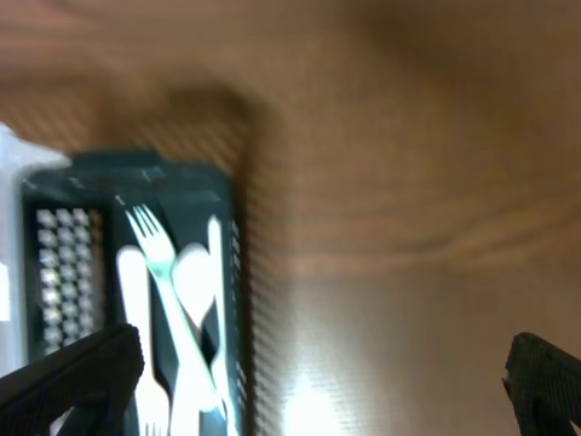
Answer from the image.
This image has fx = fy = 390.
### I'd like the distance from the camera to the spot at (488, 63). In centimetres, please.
29.2 cm

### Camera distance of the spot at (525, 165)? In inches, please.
11.4 in

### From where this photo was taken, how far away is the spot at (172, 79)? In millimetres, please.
319 mm

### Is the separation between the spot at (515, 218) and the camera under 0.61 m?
yes

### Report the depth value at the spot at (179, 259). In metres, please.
0.314 m

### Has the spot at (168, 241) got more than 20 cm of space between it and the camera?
yes

